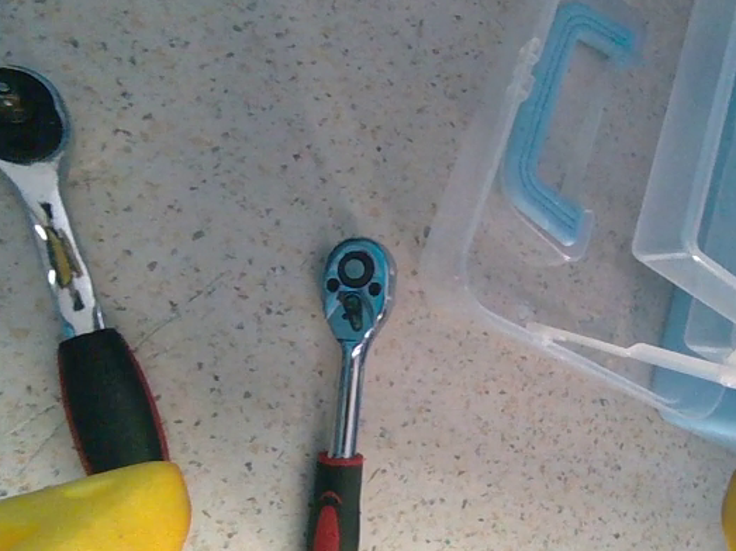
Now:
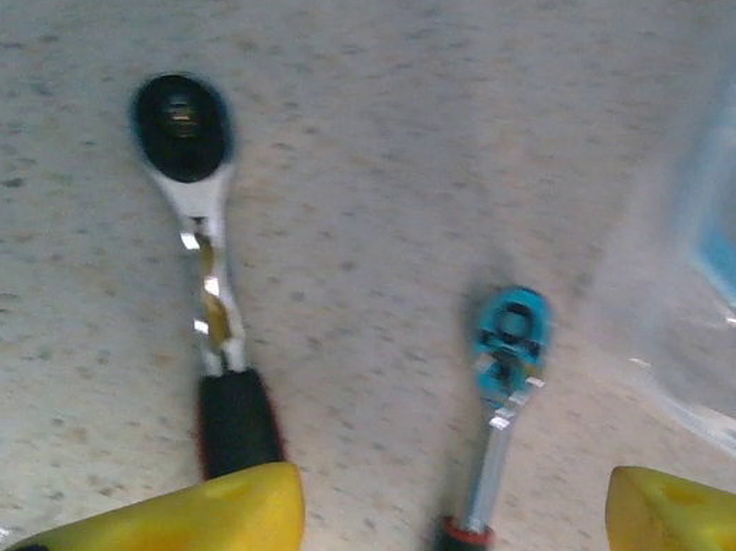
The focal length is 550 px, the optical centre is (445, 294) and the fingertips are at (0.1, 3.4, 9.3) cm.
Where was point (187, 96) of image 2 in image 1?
[15, 85]
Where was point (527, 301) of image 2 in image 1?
[364, 248]
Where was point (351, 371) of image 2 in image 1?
[212, 329]
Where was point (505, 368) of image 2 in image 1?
[355, 310]
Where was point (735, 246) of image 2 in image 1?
[559, 193]
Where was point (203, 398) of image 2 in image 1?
[63, 359]
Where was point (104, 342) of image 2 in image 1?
out of view
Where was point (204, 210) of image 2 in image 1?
[46, 191]
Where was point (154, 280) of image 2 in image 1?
[4, 260]
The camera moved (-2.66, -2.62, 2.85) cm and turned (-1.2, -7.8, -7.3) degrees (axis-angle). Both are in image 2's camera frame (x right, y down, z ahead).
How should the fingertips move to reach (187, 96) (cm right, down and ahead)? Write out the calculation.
Match in image 1: (15, 85)
Lens distortion: small
With the camera's turn undone = (15, 85) rotated by (1.2, 7.8, 7.3) degrees = (149, 46)
Parallax in y = 46 - 96 = -50 px
Pixels from centre = 46 - 294 = -248 px
Depth = (focal length * move down - pixels from centre * move ahead) / parallax = (550 * (-2.62) - (-248) * 2.85) / (-50) = (-1441 - (-706.8)) / (-50) = -734.2 / (-50) = 14.7 cm
Right of the camera ~ -7.0 cm
Down from the camera ~ -5.4 cm
Offset = (right, down, depth) - fingertips = (-7.0, -5.4, 14.7) - (0.1, 3.4, 9.3) = (-7.1, -8.8, 5.4) cm
Is that point where the fingertips would close? no
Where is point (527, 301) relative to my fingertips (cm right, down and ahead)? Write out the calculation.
Match in image 1: (364, 248)
Lens distortion: small
With the camera's turn undone = (364, 248) rotated by (1.2, 7.8, 7.3) degrees = (446, 232)
Parallax in x = 446 - 527 = -81 px
Pixels from centre = 446 - 445 = 1 px
Depth = (focal length * move right - pixels from centre * move ahead) / parallax = (550 * (-2.66) - 1 * 2.85) / (-81) = (-1463 - 2.85) / (-81) = -1465.85 / (-81) = 18.1 cm
Right of the camera = (x - centre x) * depth / focal length = (527 - 445) * 18.1 / 550 = 2.7 cm
Down from the camera = (y - centre y) * depth / focal length = (301 - 294) * 18.1 / 550 = 0.2 cm
Offset = (right, down, depth) - fingertips = (2.7, 0.2, 18.1) - (0.1, 3.4, 9.3) = (2.6, -3.2, 8.8) cm
Is that point where the fingertips would close? no
